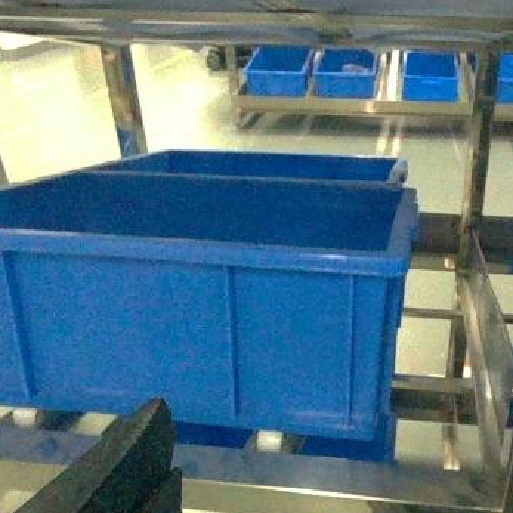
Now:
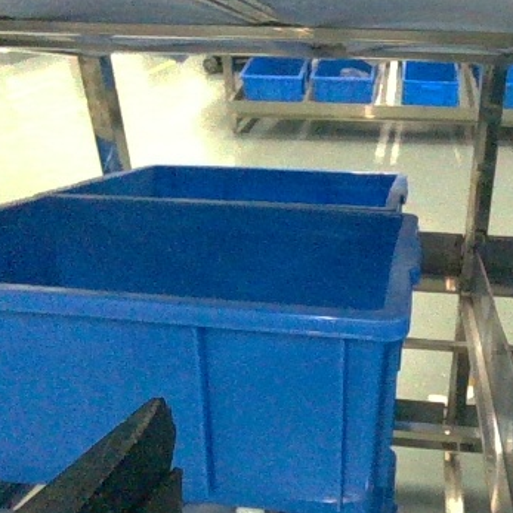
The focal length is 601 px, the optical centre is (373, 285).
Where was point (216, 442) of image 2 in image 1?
[241, 370]
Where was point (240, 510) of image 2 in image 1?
[261, 433]
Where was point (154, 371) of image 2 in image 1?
[189, 307]
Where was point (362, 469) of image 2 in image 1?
[368, 390]
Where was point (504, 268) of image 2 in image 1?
[498, 246]
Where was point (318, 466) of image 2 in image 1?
[329, 390]
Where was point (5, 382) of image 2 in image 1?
[59, 318]
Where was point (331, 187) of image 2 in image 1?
[336, 169]
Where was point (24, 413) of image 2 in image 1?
[75, 346]
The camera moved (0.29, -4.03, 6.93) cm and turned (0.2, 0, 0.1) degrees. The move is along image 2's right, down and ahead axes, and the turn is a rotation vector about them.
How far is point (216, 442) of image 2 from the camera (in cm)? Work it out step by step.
Match in image 1: (241, 370)
Lens distortion: small
Corrected for the turn = (241, 370) rotated by (-0.2, 0, -0.1) degrees = (241, 372)
Disparity in y = 372 - 442 = -70 px
Pixels from centre = 372 - 285 = 87 px
Depth = (focal length * move down - pixels from centre * move ahead) / disparity = (601 * (-4.03) - 87 * 6.93) / (-70) = (-2422.03 - 602.91) / (-70) = -3024.94 / (-70) = 43.2 cm
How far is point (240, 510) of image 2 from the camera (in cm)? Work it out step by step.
Match in image 1: (261, 433)
Lens distortion: small
Corrected for the turn = (261, 433) rotated by (-0.2, 0, -0.1) degrees = (261, 435)
Disparity in y = 435 - 510 = -75 px
Pixels from centre = 435 - 285 = 150 px
Depth = (focal length * move down - pixels from centre * move ahead) / disparity = (601 * (-4.03) - 150 * 6.93) / (-75) = (-2422.03 - 1039.5) / (-75) = -3461.53 / (-75) = 46.2 cm
